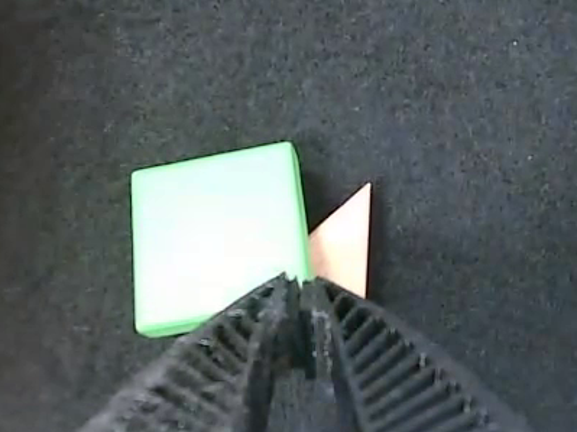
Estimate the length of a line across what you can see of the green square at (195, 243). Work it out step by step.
Physical span: about 3.6 cm
Opposite edges: (131, 256), (306, 222)
Apparent span = sqrt((306 - 131)^2 + (256 - 222)^2) = 178 px
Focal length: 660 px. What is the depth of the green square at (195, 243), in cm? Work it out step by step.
Distance from the camera = focal length * physical span / apparent span = 660 * 3.6 / 178 = 13.3 cm
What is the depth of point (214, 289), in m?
0.128
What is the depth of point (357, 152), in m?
0.150
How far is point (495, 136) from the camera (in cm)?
15.2
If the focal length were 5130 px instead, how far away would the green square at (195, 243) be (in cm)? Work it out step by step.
Distance from the camera = focal length * physical span / apparent span = 5130 * 3.6 / 178 = 103.8 cm
